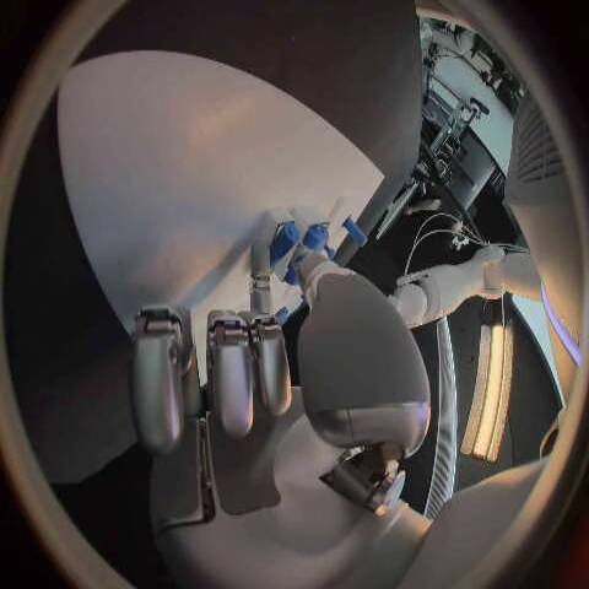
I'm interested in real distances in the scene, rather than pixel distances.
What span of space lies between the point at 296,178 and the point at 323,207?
0.070 metres

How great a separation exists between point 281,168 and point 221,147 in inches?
1.78

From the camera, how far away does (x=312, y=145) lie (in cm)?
9.7

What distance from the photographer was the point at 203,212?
7.8cm

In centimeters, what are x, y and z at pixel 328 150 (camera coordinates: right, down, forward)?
(3.1, -9.3, 11.1)

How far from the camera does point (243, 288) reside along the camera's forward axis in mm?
169

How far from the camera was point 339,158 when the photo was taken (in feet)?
0.422

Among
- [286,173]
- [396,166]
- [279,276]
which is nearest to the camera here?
[286,173]

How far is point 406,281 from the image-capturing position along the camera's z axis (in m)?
0.371

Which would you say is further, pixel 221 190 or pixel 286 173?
pixel 286 173

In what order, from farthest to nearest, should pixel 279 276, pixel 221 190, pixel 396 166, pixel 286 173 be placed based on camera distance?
1. pixel 396 166
2. pixel 279 276
3. pixel 286 173
4. pixel 221 190

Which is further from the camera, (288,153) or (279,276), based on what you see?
(279,276)

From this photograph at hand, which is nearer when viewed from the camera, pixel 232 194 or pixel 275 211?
pixel 232 194

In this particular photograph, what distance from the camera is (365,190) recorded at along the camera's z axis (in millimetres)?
235

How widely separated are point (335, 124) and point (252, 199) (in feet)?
0.255

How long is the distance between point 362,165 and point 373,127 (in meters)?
0.045

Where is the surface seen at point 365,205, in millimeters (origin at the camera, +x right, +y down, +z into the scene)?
(149, -142, 290)

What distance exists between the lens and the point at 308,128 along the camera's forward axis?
0.275ft

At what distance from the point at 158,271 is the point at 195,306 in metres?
0.051

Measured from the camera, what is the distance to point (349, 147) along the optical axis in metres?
0.126

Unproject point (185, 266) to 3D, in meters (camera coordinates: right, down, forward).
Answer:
(-0.066, -0.014, 0.092)

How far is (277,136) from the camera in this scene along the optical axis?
0.250ft

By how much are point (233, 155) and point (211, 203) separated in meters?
0.024
